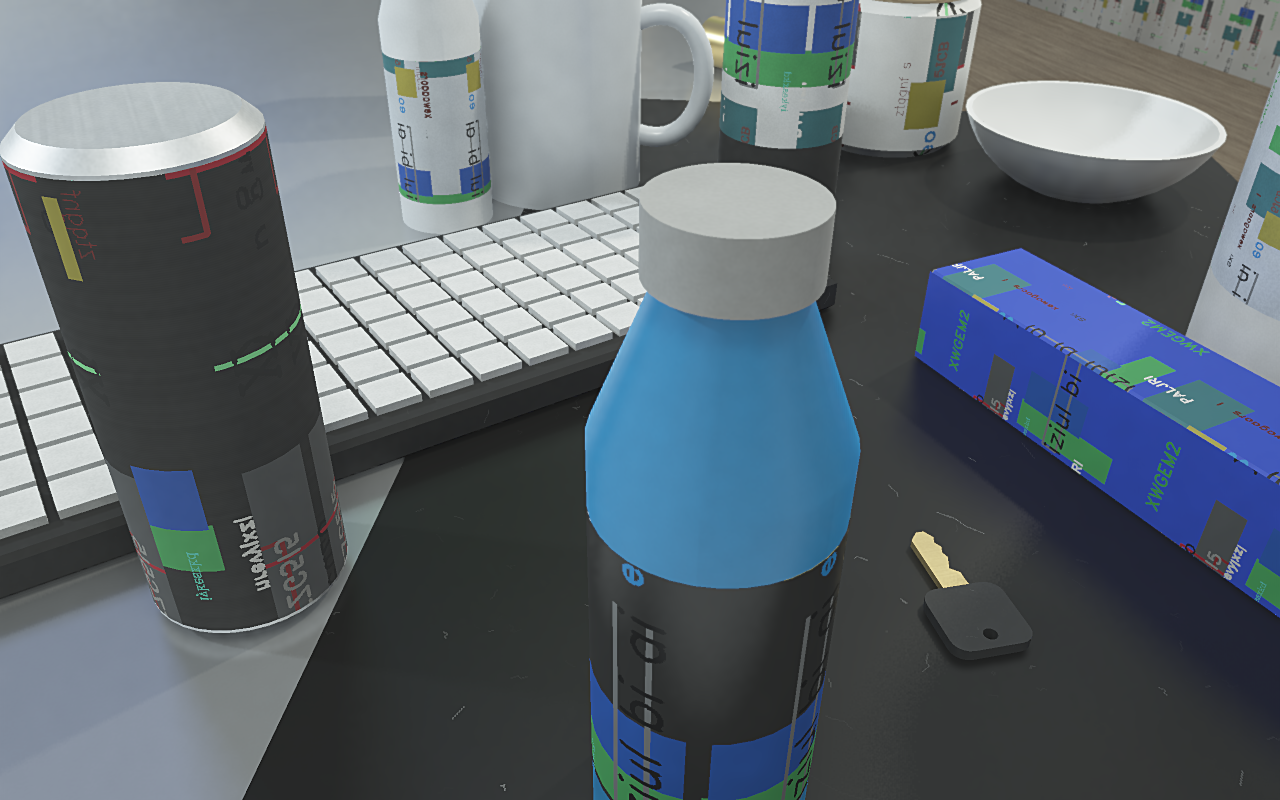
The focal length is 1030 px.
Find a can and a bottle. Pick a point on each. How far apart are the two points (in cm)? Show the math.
Can: pixel (186, 341), depth ≈ 22.4 cm
Bottle: pixel (718, 495), depth ≈ 16.1 cm
Difference across the image ≈ 11.5 cm
Depth difference = 22.4 - 16.1 = 6.3 cm
Distance = √(difference across the image² + depth difference²) = √(11.5² + 6.3²) = 13.1 cm
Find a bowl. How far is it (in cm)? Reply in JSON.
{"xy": [1091, 132], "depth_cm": 58.0}
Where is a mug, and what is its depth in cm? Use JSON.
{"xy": [575, 95], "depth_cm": 48.4}
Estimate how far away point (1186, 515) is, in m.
0.30
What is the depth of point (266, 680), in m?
0.26
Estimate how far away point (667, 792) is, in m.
0.20
